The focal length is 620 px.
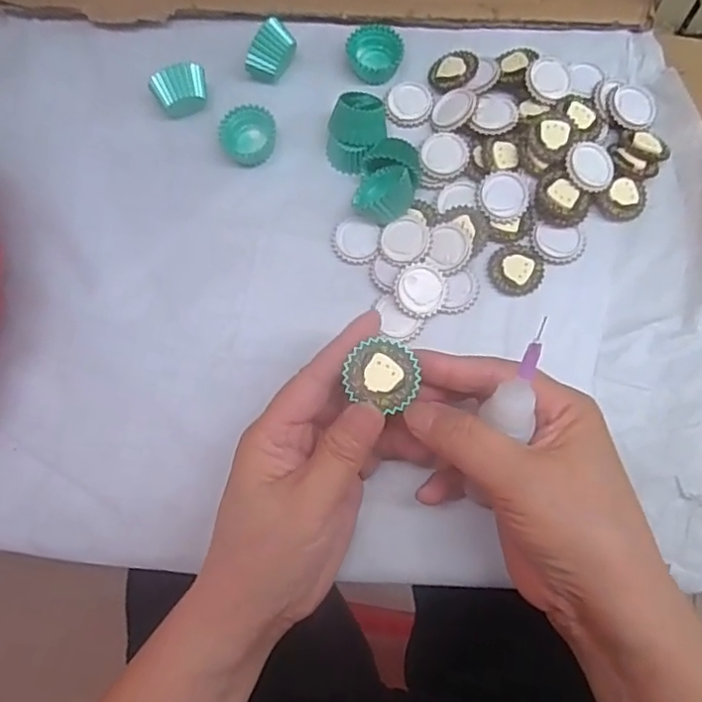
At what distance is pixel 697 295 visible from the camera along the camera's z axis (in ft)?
1.05

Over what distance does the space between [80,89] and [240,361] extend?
20.5 centimetres

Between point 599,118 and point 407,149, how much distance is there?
0.11 m

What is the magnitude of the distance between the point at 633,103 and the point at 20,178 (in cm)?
35.2

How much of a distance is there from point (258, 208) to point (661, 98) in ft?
0.78

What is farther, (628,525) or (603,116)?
(603,116)

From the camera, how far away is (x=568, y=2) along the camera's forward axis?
0.37 m

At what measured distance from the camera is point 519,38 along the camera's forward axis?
0.38m

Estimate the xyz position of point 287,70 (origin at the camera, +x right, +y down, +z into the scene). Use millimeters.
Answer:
(-39, -170, 378)

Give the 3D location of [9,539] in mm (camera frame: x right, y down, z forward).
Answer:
(-175, 97, 318)

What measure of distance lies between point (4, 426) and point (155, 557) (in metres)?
0.11

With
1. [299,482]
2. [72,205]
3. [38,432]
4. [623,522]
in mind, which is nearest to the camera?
[623,522]

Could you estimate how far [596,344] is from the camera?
0.32 m

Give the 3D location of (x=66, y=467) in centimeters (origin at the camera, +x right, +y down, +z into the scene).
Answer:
(-14.7, 6.0, 32.1)

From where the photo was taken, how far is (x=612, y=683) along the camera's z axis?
0.817 feet

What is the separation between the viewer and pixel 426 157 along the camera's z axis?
347mm

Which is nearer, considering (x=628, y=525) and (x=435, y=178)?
(x=628, y=525)

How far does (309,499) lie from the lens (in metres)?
0.26

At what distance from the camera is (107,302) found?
1.122 feet

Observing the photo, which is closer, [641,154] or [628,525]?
[628,525]

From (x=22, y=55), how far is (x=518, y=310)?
1.122ft

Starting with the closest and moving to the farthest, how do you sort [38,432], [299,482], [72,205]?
[299,482] → [38,432] → [72,205]

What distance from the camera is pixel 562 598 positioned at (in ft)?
0.80
